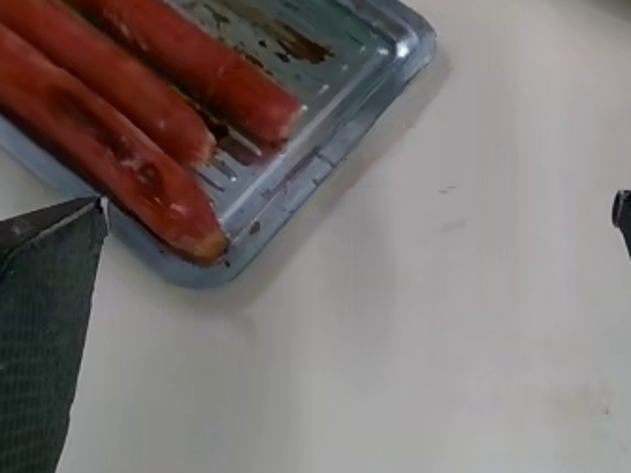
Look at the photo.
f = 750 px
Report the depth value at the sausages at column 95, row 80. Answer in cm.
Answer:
Approx. 23.7 cm.
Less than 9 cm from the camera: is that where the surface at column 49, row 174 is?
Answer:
Nope.
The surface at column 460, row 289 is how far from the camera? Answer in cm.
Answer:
Approx. 21.8 cm.
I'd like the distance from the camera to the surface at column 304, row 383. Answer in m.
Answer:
Approx. 0.201 m.
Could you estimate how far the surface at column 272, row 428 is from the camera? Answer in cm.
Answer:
Approx. 19.4 cm.
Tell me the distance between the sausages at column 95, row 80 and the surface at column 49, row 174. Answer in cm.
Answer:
Approx. 3.3 cm.
